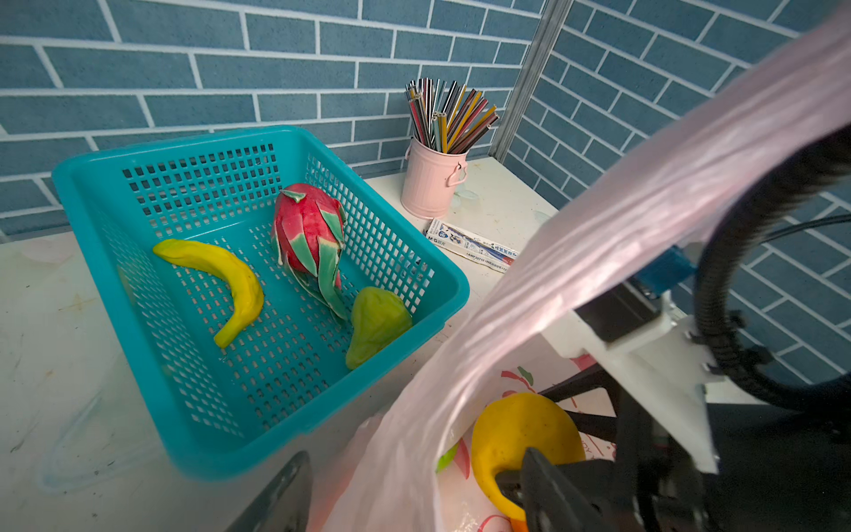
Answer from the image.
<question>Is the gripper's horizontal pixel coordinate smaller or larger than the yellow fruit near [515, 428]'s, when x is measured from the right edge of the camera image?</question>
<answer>larger</answer>
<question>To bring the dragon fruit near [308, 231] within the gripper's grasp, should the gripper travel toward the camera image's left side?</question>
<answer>yes</answer>
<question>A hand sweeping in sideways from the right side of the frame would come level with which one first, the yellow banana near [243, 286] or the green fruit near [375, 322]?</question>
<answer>the green fruit</answer>
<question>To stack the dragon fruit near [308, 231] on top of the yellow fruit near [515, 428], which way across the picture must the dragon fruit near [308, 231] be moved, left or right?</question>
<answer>right</answer>
